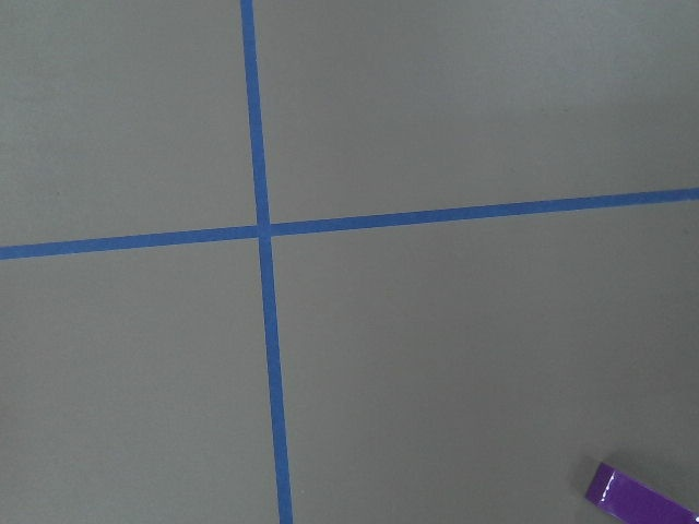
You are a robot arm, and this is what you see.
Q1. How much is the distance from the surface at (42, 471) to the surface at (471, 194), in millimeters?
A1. 391 millimeters.

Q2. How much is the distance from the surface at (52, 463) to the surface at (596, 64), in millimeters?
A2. 535 millimeters.

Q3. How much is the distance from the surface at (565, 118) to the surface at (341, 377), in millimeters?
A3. 279 millimeters.

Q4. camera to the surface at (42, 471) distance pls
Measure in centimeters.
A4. 37.7 centimeters.

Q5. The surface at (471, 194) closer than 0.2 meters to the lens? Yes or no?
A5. No.

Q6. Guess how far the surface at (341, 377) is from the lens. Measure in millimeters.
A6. 392 millimeters.

